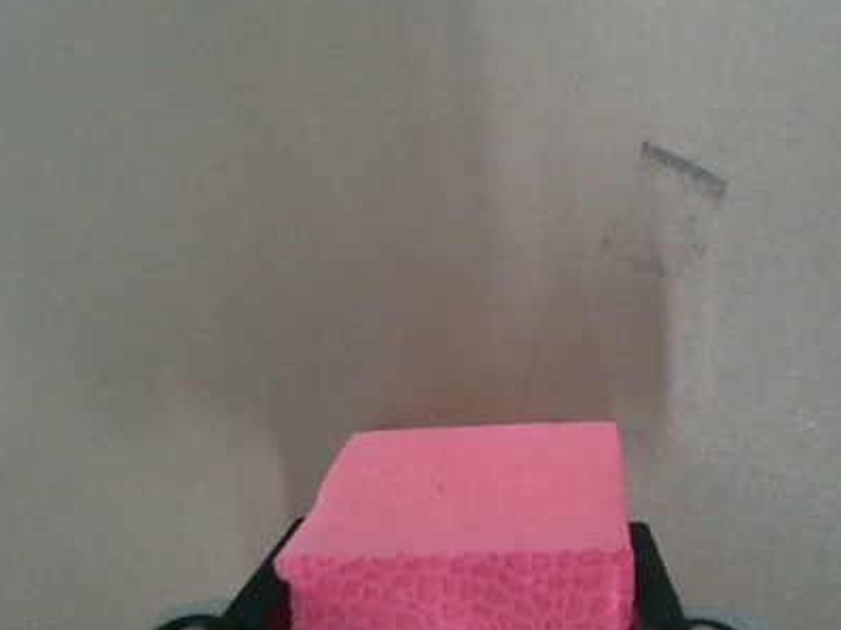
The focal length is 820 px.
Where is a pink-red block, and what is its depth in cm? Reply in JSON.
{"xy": [456, 565], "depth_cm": 12.6}
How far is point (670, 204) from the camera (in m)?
0.174
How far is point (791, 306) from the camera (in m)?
0.175
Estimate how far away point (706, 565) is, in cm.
18.5
